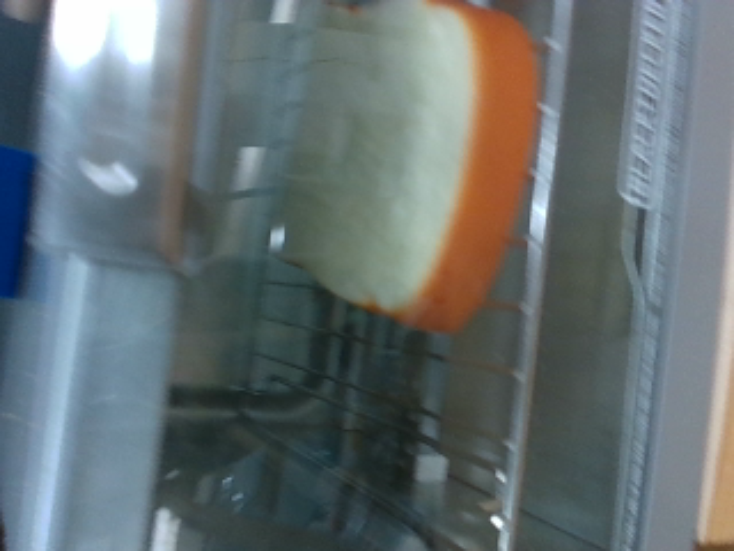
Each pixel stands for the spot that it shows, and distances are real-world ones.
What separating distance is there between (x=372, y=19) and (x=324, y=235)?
7.6 cm

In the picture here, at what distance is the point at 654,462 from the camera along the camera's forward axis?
0.210 m

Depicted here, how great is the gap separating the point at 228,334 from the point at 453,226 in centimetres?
21.2

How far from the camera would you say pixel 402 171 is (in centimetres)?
21.3

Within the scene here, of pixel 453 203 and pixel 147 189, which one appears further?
pixel 453 203

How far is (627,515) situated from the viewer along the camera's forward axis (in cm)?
21.1

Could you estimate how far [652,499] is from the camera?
210 millimetres

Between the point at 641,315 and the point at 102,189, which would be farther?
the point at 641,315

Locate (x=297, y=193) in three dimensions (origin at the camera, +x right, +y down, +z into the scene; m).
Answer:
(-0.032, -0.032, 0.276)

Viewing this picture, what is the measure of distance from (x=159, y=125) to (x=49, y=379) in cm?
7.8

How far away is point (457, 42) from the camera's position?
0.645ft

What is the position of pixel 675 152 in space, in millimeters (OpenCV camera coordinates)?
(91, -37, 216)

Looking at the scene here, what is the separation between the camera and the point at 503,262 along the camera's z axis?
0.200m

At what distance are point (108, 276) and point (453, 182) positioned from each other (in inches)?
3.59

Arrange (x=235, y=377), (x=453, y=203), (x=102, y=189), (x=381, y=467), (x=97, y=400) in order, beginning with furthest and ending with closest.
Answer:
(x=235, y=377)
(x=381, y=467)
(x=453, y=203)
(x=97, y=400)
(x=102, y=189)

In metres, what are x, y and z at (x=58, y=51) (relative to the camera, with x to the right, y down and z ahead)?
(-0.050, -0.034, 0.110)

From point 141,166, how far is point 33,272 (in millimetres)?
132

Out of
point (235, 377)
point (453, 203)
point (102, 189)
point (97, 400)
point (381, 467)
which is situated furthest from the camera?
point (235, 377)

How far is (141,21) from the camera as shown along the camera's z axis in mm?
111

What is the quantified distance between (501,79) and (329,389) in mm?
246

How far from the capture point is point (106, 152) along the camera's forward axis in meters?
0.110

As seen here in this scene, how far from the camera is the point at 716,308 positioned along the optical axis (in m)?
0.210

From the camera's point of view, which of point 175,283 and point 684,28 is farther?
point 684,28
